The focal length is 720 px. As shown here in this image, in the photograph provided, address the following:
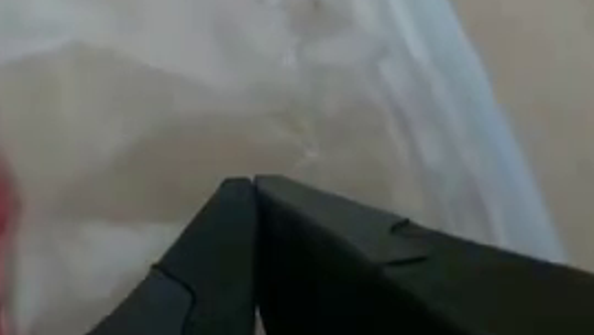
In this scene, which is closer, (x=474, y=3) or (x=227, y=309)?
(x=227, y=309)

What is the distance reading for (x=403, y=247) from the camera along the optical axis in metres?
0.07

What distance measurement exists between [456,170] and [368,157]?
14mm

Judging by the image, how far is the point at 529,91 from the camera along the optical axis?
0.401 ft

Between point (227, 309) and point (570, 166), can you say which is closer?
point (227, 309)

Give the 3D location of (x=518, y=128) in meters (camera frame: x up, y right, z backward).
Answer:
(0.007, 0.035, -0.122)

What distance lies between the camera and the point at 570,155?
123 millimetres

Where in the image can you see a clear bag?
(205, 56)

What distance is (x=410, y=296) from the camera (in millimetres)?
60

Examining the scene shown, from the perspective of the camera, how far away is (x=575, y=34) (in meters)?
0.12

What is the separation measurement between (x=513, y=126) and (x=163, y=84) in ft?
0.19

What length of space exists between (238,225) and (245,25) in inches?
1.62

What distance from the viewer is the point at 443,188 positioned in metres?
0.12

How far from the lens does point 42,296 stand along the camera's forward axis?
10.9 centimetres

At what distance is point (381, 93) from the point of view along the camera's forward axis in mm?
119

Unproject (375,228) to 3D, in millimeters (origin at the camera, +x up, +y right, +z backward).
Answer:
(-6, 8, -83)

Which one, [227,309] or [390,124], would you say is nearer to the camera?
[227,309]
